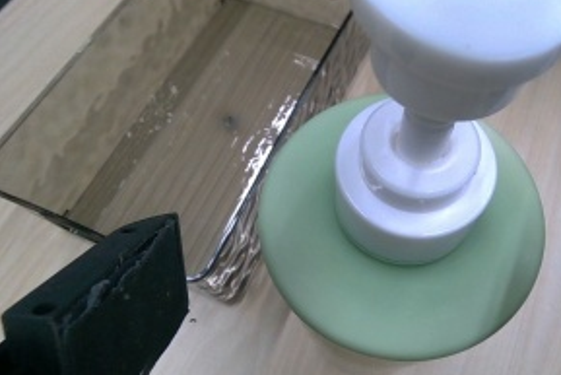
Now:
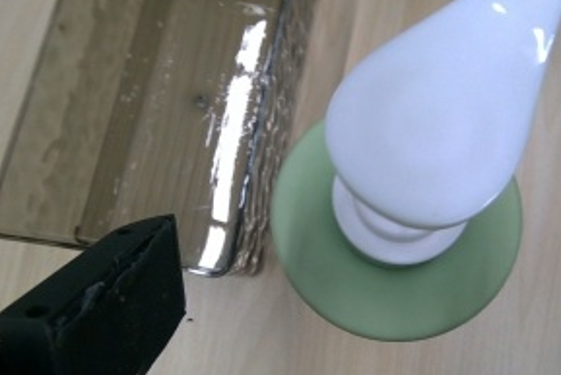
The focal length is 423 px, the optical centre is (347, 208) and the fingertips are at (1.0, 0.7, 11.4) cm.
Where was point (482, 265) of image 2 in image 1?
[491, 285]
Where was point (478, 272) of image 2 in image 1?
[489, 288]
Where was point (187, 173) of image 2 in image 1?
[194, 184]
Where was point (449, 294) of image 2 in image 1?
[453, 306]
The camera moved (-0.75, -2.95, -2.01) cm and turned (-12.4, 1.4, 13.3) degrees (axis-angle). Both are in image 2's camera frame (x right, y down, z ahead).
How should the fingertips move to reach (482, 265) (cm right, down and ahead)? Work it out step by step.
Match in image 1: (491, 285)
Lens distortion: small
With the camera's turn undone = (491, 285) rotated by (12.4, -1.4, -13.3) degrees = (482, 160)
Shift in y = 160 - 265 = -105 px
Pixels from centre = 160 - 208 = -48 px
Depth = (focal length * move down - pixels from centre * move ahead) / shift = (423 * (-2.95) - (-48) * (-2.01)) / (-105) = (-1247.85 - 96.48) / (-105) = -1344.33 / (-105) = 12.8 cm
Right of the camera = (x - centre x) * depth / focal length = (482 - 347) * 12.8 / 423 = 4.1 cm
Down from the camera = (y - centre y) * depth / focal length = (265 - 208) * 12.8 / 423 = 1.7 cm
From the fingertips = (right, down, depth) - fingertips = (4.1, 1.7, 12.8) - (1.0, 0.7, 11.4) = (3.1, 1.0, 1.4) cm
Would the fingertips close on that exact spot? maybe
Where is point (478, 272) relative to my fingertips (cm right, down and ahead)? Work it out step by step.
Match in image 1: (489, 288)
Lens distortion: small
With the camera's turn undone = (489, 288) rotated by (12.4, -1.4, -13.3) degrees = (480, 163)
Shift in y = 163 - 272 = -109 px
Pixels from centre = 163 - 208 = -45 px
Depth = (focal length * move down - pixels from centre * move ahead) / shift = (423 * (-2.95) - (-45) * (-2.01)) / (-109) = (-1247.85 - 90.45) / (-109) = -1338.3 / (-109) = 12.3 cm
Right of the camera = (x - centre x) * depth / focal length = (478 - 347) * 12.3 / 423 = 3.8 cm
Down from the camera = (y - centre y) * depth / focal length = (272 - 208) * 12.3 / 423 = 1.9 cm
From the fingertips = (right, down, depth) - fingertips = (3.8, 1.9, 12.3) - (1.0, 0.7, 11.4) = (2.8, 1.2, 0.9) cm
Would the fingertips close on that exact spot? maybe
